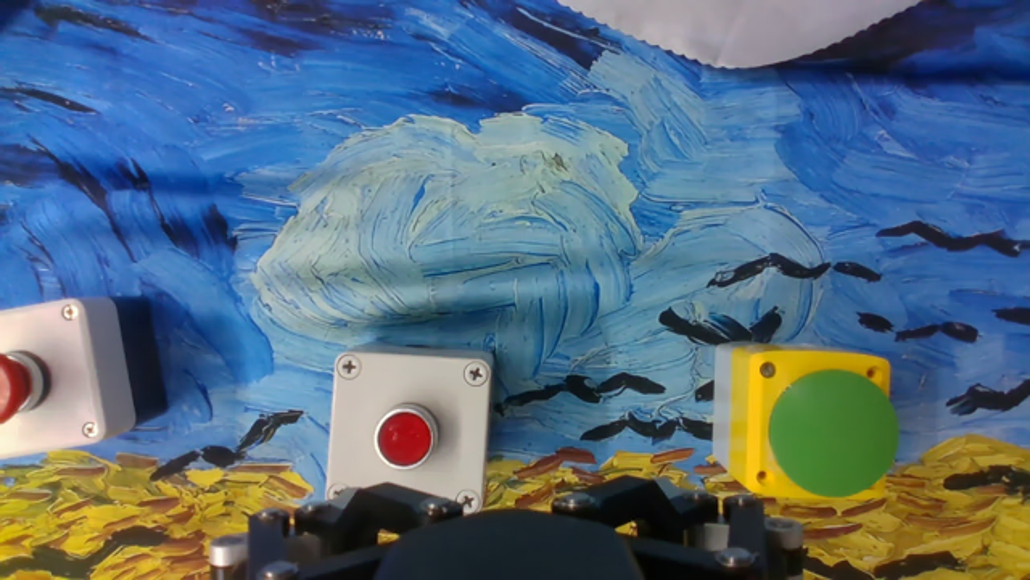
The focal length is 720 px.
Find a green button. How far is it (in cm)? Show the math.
Position in the image: (834, 419)
Opposite edges: (770, 433), (897, 433)
Span in the image = 897 - 770 = 127 px
True span ≈ 5.9 cm
Distance = focal length * true span / span in the image = 720 * 5.9 / 127 = 33.4 cm
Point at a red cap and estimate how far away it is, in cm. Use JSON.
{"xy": [16, 387], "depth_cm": 32.6}
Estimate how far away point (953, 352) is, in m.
0.43
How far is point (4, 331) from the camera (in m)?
0.35
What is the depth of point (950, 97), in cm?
42.8
